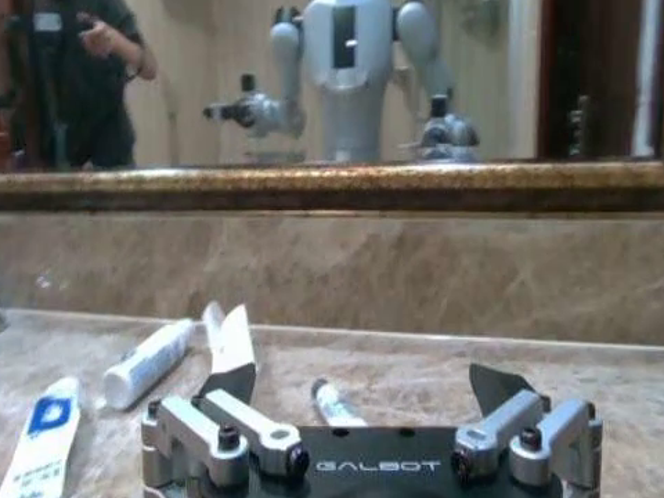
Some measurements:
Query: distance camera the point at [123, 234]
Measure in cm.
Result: 69.9 centimetres
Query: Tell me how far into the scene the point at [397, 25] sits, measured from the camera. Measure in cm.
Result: 134.9 centimetres
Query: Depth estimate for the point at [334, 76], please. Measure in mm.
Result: 1359 millimetres
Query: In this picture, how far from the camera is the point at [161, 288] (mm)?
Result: 700 millimetres
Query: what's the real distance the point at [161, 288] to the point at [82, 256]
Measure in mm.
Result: 141 millimetres
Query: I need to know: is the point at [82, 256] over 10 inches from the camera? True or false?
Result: true
